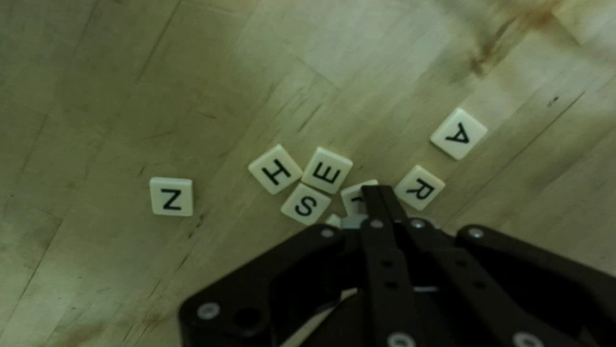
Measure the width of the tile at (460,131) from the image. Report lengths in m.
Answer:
Edge to edge, the tile at (460,131) spans 0.019m.
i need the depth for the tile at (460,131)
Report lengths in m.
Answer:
Relative to the camera, the tile at (460,131) sits at a depth of 0.162m.
